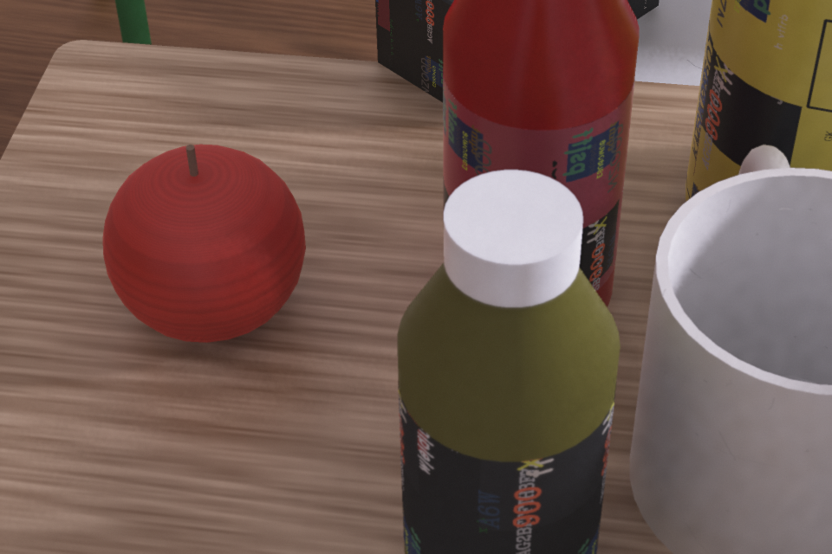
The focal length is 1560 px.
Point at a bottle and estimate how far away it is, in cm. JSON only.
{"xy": [506, 379], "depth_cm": 34.3}
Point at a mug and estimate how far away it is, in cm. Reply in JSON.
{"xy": [724, 414], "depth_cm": 37.9}
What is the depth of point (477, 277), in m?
0.332
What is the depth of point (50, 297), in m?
0.503
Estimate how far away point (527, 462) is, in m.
0.356
